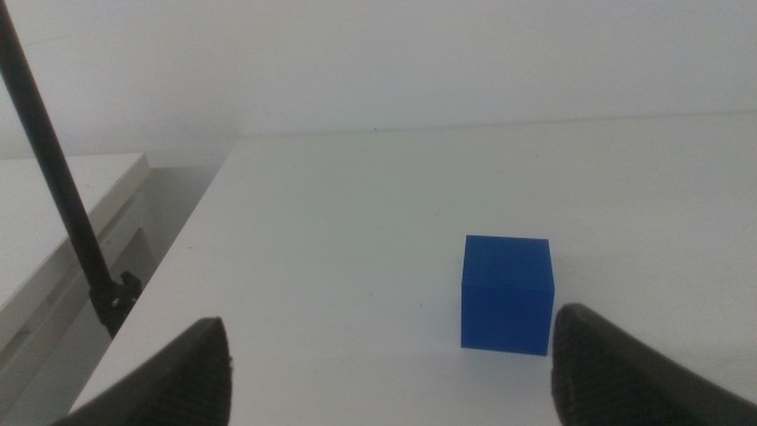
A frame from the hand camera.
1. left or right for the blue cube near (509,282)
right
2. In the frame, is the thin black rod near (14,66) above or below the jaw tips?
above
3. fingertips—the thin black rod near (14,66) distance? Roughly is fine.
40 cm
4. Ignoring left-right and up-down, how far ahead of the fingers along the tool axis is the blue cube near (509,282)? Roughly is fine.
17 cm
